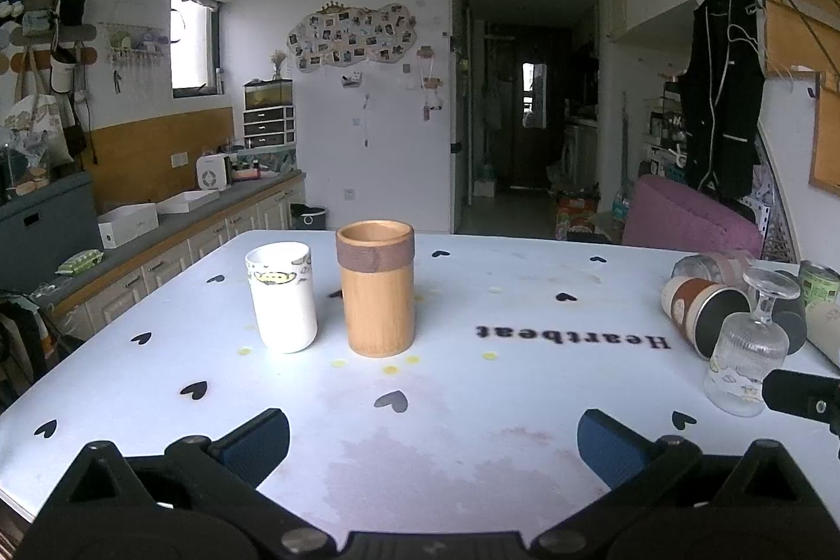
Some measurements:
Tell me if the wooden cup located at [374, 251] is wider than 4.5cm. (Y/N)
Y
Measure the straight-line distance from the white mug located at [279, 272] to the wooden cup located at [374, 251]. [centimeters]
9cm
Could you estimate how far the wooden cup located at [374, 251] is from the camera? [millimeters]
373mm
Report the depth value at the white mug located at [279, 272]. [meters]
0.38m
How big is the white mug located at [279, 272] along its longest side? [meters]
0.11m
